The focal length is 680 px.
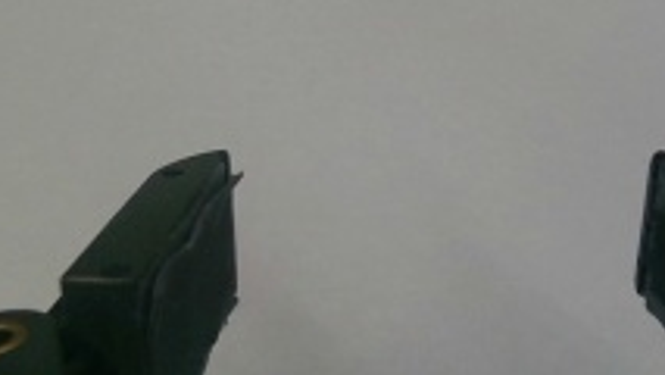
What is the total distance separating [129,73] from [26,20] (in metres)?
0.047

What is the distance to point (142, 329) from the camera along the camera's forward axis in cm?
7.0

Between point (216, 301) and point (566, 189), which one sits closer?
point (216, 301)

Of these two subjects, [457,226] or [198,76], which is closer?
[457,226]

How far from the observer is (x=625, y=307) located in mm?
178

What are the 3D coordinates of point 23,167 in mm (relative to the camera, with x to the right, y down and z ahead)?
(-85, -6, 195)

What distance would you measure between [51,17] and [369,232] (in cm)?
14.1

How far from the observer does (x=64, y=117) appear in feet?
0.686

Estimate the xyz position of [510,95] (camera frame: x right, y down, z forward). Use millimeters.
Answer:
(63, -33, 235)

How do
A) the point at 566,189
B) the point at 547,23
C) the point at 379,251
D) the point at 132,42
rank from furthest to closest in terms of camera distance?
the point at 547,23 → the point at 132,42 → the point at 566,189 → the point at 379,251

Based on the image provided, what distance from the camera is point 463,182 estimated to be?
204 millimetres

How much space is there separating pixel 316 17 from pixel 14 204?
0.411ft

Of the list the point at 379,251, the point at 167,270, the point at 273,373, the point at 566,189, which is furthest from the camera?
the point at 566,189

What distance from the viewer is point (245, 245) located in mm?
183

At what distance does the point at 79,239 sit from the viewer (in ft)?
0.591

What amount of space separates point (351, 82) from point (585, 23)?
0.109 m

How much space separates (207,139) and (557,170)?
10.9 cm

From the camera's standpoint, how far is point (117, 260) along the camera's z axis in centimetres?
7.3

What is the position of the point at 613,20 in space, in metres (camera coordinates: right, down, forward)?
(0.117, -0.070, 0.272)

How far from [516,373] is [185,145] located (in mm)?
113

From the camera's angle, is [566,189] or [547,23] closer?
[566,189]

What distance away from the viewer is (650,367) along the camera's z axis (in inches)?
6.55

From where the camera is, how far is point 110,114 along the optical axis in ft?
0.696
